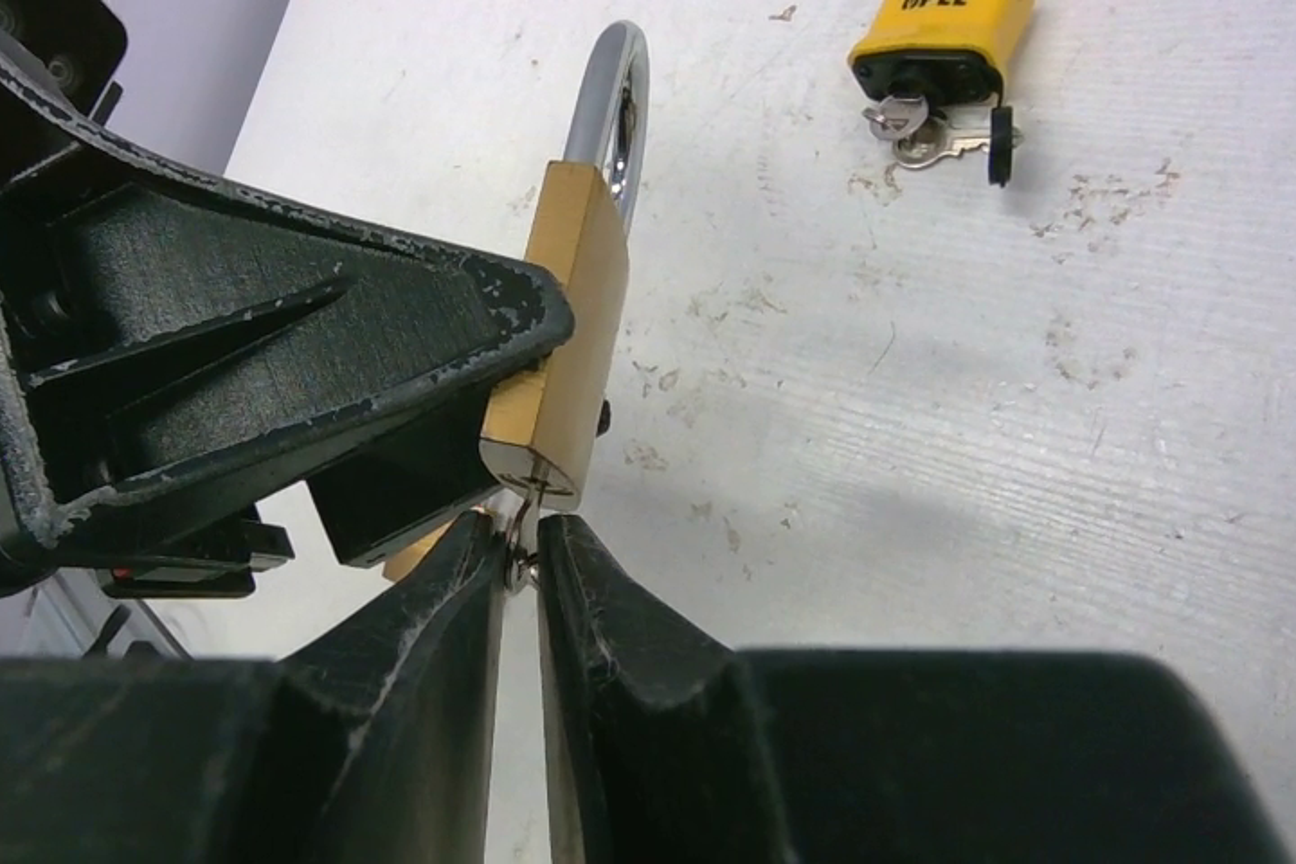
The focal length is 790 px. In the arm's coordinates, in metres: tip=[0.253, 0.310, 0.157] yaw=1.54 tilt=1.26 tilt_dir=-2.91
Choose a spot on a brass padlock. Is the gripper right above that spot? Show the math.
Brass padlock: pixel (548, 400)
Going straight down, the gripper lands at: (809, 589)
Offset right in the picture ≈ 0.023 m (measured in the arm's xy plane; from this camera angle, the point appears left of the landing spot)
Offset up in the picture ≈ 0.015 m
Picture right, in the arm's axes = (cos(yaw), sin(yaw)) = (cos(1.54), sin(1.54)) = (0.031, 1.000)
Picture up, in the arm's axes = (-sin(yaw), cos(yaw)) = (-1.000, 0.031)
Move = offset right × picture right + offset up × picture up = 0.023 × (0.031, 1.000) + 0.015 × (-1.000, 0.031) = (-0.014, 0.023) m
Goal = tip + move = (0.253, 0.310) + (-0.014, 0.023) = (0.239, 0.333) m
Length of the move = √((-0.014)² + 0.023²) = 0.027 m
Lined up (within 0.02 m)? 0.027 ≥ 0.02, so no
